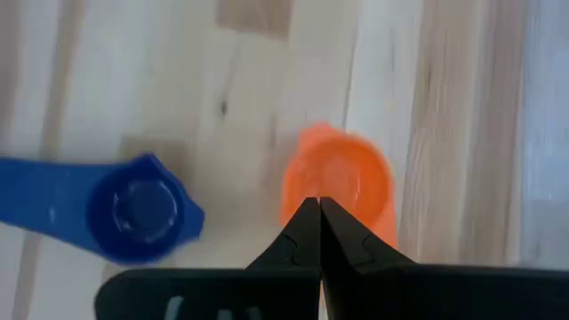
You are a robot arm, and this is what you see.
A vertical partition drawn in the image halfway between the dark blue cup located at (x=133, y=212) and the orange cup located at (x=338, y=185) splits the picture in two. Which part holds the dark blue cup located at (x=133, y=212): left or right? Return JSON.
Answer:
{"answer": "left"}
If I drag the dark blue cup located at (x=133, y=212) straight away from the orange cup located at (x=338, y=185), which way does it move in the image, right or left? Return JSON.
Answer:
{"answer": "left"}
